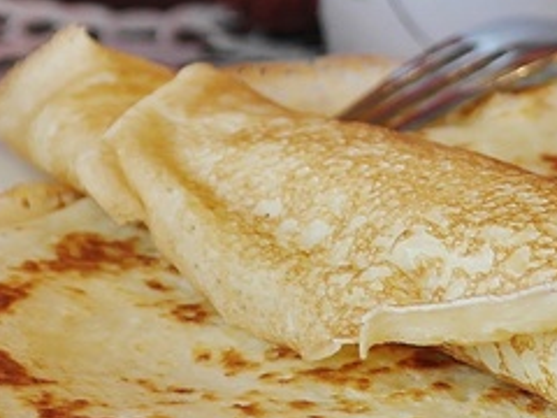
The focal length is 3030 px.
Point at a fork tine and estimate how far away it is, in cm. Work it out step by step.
Location: (444, 89)
Endpoints: (344, 117), (521, 54)
Size in the image = √((521 - 344)² + (117 - 54)²) = 188 px
Physical size ≈ 4.4 cm
Depth = focal length × physical size / size in the image = 3030 × 4.4 / 188 = 70.9 cm
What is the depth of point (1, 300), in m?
0.623
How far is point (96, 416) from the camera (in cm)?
57.9
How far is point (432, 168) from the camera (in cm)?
63.0
